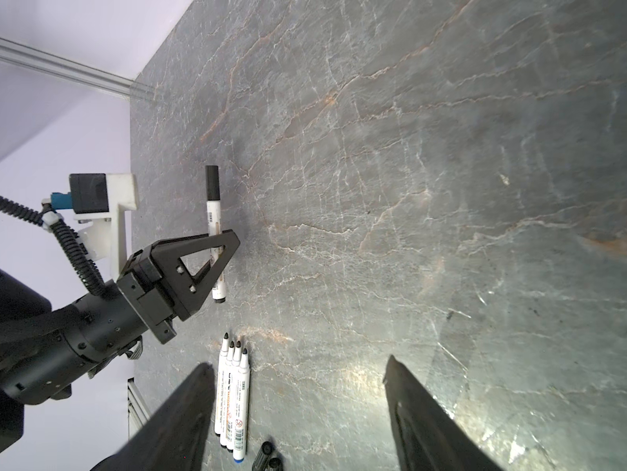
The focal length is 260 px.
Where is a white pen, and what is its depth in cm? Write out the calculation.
Position in the image: (223, 349)
Endpoints: (217, 434), (225, 333)
Size in the image = sqrt((225 - 217)^2 + (434 - 333)^2) = 101 px
True size ≈ 12.1 cm
Distance from the camera = focal length * true size / size in the image = 260 * 12.1 / 101 = 31.1 cm
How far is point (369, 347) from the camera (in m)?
0.19
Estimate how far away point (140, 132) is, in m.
0.59
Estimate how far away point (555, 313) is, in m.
0.12
